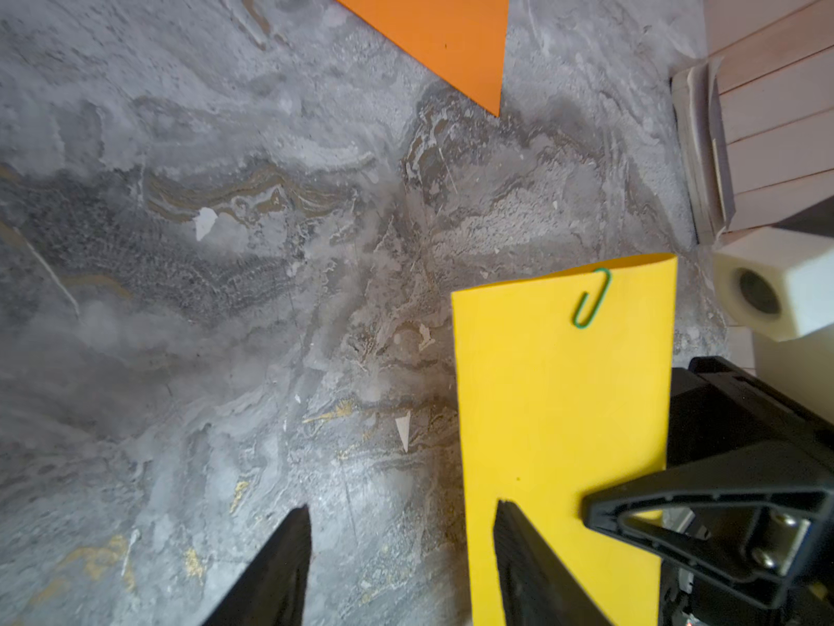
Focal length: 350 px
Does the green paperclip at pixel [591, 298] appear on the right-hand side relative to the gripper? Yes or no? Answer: Yes
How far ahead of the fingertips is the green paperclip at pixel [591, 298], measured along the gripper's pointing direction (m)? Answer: 0.058 m
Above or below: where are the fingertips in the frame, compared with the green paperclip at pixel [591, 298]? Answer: Below
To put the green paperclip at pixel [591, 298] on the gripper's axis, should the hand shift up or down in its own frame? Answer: Up
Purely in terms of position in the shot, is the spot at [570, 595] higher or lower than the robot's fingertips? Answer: Lower
